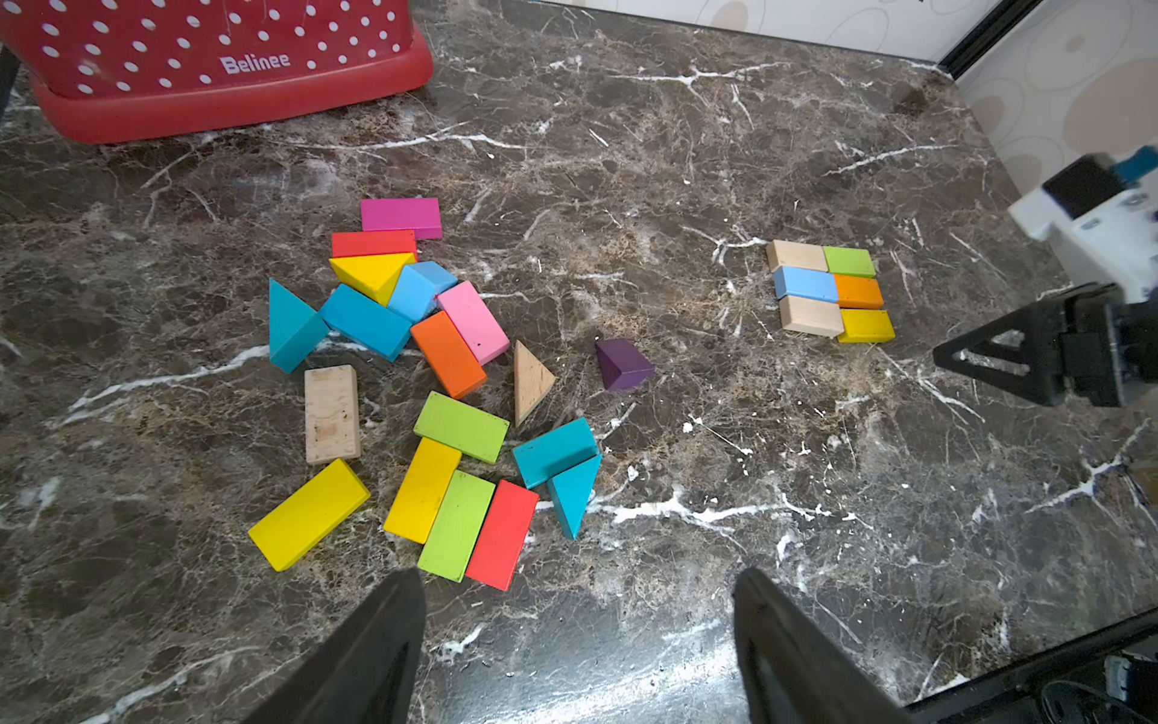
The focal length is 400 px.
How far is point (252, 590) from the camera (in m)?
0.245
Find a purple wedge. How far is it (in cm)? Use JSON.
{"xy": [622, 365], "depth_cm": 31.4}
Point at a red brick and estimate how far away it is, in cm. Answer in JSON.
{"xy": [504, 536], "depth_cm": 27.1}
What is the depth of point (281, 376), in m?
0.286
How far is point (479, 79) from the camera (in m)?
0.418
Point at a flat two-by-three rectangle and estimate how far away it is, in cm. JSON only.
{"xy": [828, 291], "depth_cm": 41.1}
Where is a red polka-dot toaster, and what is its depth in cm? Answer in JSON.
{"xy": [207, 68], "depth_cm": 29.2}
